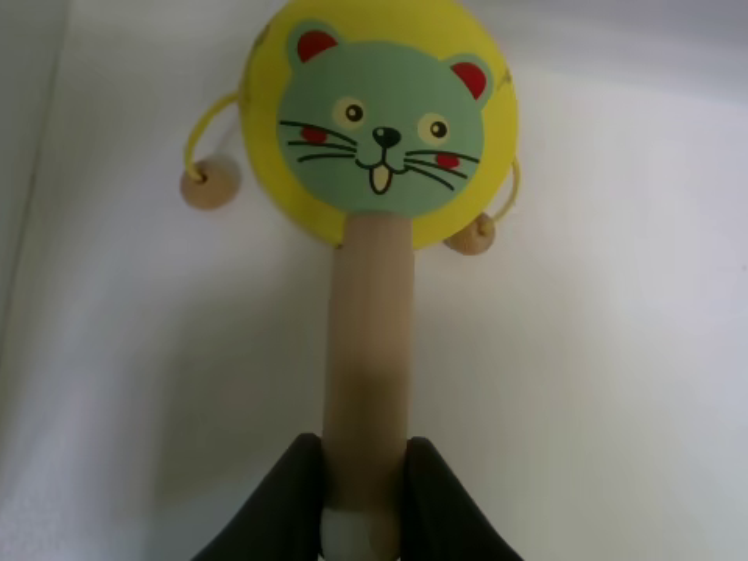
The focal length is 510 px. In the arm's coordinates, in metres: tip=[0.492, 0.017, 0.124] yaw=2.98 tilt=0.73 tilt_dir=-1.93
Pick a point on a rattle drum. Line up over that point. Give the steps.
Rattle drum: at (379, 127)
Spot straight below the gripper: (362, 442)
Gap right in the picture ~ -0.001 m
Gap up in the picture ~ 0.058 m
Picture right, in the arm's axes = (cos(yaw), sin(yaw)) = (cos(2.98), sin(2.98)) = (-0.987, 0.161)
Picture up, in the arm's axes = (-sin(yaw), cos(yaw)) = (-0.161, -0.987)
Move = gap right * picture right + gap up * picture up = -0.001 * (-0.987, 0.161) + 0.058 * (-0.161, -0.987) = (-0.008, -0.057) m
Target = tip + move = (0.492, 0.017) + (-0.008, -0.057) = (0.484, -0.040) m
Distance to move = sqrt((-0.008)**2 + (-0.057)**2) = 0.058 m
Lined up before moving (within 0.02 m)? 0.058 >= 0.02, so no
